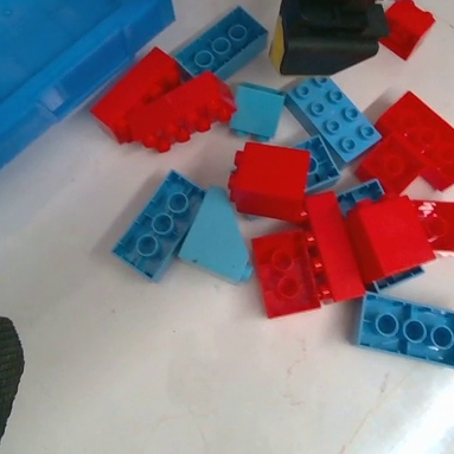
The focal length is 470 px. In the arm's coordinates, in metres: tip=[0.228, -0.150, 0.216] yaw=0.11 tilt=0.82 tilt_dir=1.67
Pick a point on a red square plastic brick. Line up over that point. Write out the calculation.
Red square plastic brick: pixel (280, 255)
Spot straight below the gripper: (243, 346)
Error right in the picture ≈ 0.023 m
Error up in the picture ≈ 0.052 m
Picture right, in the arm's axes = (cos(yaw), sin(yaw)) = (cos(0.11), sin(0.11)) = (0.994, 0.110)
Picture up, in the arm's axes = (-sin(yaw), cos(yaw)) = (-0.110, 0.994)
Move = error right × picture right + error up × picture up = 0.023 × (0.994, 0.110) + 0.052 × (-0.110, 0.994) = (0.017, 0.054) m
Target = tip + move = (0.228, -0.150) + (0.017, 0.054) = (0.245, -0.096) m
Length of the move = √(0.017² + 0.054²) = 0.057 m
Lined up before moving (within 0.02 m)? 0.057 ≥ 0.02, so no
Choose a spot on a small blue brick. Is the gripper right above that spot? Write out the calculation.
Small blue brick: pixel (235, 39)
Spot straight below the gripper: (243, 346)
Error right in the picture ≈ -0.004 m
Error up in the picture ≈ 0.204 m
Picture right, in the arm's axes = (cos(yaw), sin(yaw)) = (cos(0.11), sin(0.11)) = (0.994, 0.110)
Picture up, in the arm's axes = (-sin(yaw), cos(yaw)) = (-0.110, 0.994)
Move = error right × picture right + error up × picture up = -0.004 × (0.994, 0.110) + 0.204 × (-0.110, 0.994) = (-0.026, 0.202) m
Target = tip + move = (0.228, -0.150) + (-0.026, 0.202) = (0.202, 0.052) m
Length of the move = √((-0.026)² + 0.202²) = 0.204 m
Lined up (within 0.02 m)? 0.204 ≥ 0.02, so no
